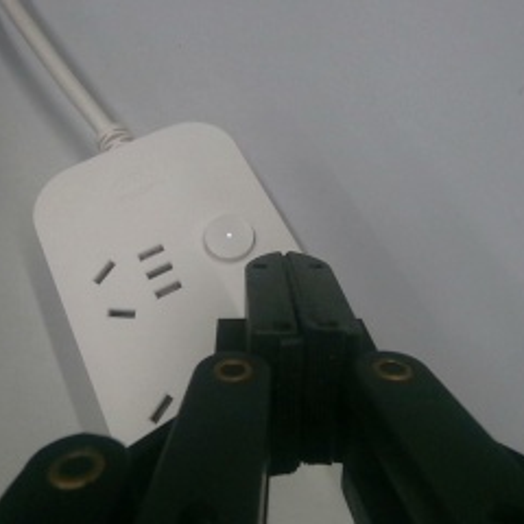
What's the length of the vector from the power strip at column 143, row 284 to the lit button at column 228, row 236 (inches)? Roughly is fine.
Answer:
around 1 in
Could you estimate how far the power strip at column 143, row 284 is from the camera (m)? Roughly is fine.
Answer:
around 0.13 m
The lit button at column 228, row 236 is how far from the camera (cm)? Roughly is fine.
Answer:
around 14 cm
